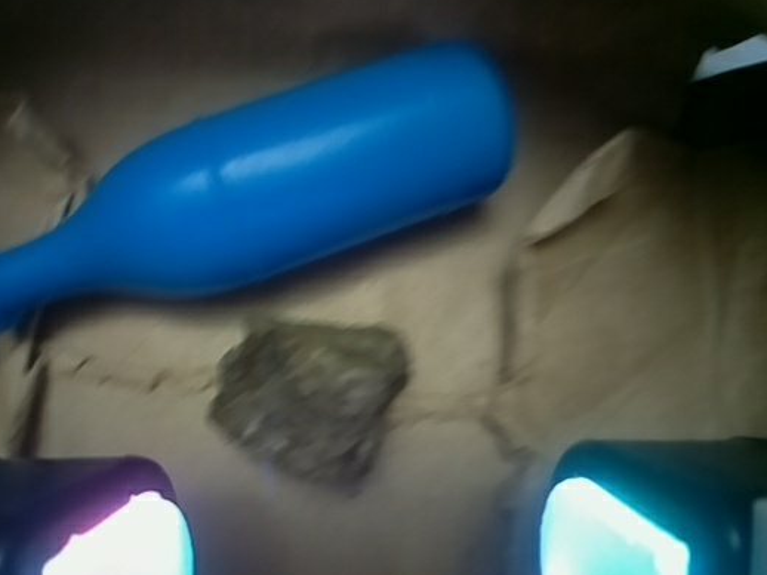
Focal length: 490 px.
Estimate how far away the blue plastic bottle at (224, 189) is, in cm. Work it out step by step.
Real span: about 3.2 cm
Opposite edges: (201, 118), (255, 282)
Apparent span = sqrt((255 - 201)^2 + (282 - 118)^2) = 173 px
Distance = focal length * real span / apparent span = 490 * 3.2 / 173 = 9.1 cm
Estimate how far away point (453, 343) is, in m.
0.11
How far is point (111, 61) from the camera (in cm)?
11.1
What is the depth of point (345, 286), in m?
0.11
